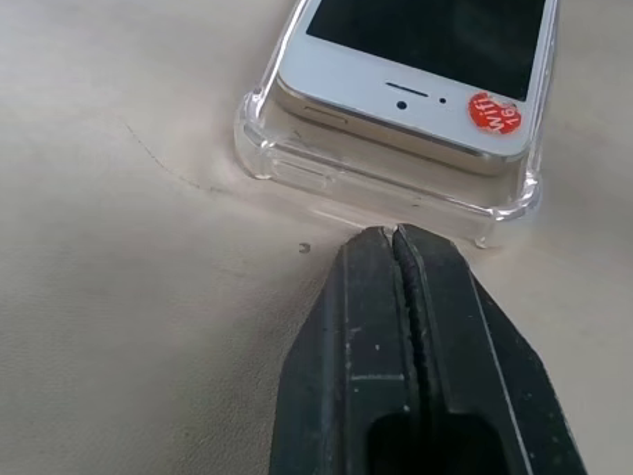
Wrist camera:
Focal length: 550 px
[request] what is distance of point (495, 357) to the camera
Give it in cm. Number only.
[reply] 6.2
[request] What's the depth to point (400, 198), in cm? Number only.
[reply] 10.6
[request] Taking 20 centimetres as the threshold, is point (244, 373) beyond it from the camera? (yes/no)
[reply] No
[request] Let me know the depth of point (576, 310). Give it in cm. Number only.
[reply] 10.2
